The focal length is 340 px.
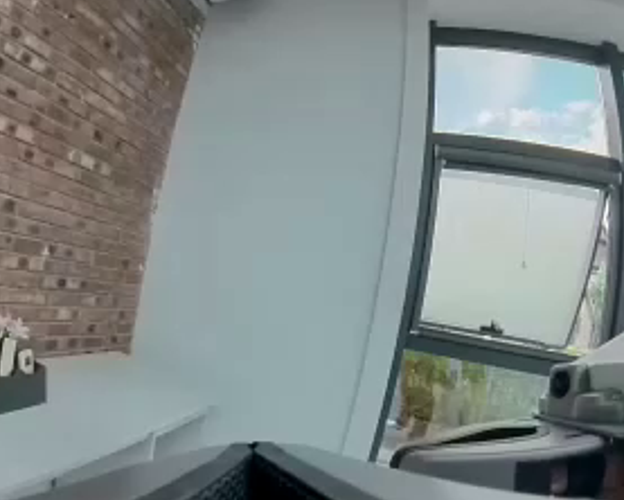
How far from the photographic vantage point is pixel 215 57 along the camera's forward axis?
158.2cm

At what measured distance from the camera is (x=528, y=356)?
1.277 meters

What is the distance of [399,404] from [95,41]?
6.409 feet

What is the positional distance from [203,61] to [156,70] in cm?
30.4

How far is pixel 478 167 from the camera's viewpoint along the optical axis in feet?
4.811

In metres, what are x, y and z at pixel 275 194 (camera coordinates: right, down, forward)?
(-0.141, -0.224, 1.362)

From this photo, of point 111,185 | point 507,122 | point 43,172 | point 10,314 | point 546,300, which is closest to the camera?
point 10,314

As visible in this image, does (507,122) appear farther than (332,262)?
Yes

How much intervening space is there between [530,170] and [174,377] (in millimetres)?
1744

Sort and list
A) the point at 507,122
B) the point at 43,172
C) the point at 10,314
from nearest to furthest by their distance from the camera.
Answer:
the point at 10,314
the point at 43,172
the point at 507,122

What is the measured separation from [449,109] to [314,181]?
2.559ft

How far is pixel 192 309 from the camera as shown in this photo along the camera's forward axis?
1.375 meters

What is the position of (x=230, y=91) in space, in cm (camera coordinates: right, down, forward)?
(-36.0, -75.8, 151.4)

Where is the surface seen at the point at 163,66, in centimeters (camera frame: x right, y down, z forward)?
(-66.4, -88.5, 141.6)

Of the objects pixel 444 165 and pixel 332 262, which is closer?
pixel 332 262

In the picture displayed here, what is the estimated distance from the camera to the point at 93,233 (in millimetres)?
1160

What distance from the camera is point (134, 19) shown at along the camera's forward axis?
119.1 centimetres

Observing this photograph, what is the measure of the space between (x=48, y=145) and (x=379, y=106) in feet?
4.006

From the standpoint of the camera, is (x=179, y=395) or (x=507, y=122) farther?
(x=507, y=122)

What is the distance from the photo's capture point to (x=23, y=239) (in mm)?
868

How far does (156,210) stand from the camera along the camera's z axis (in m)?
1.504

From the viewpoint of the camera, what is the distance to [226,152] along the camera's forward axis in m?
1.462

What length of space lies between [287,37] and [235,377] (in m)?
1.543
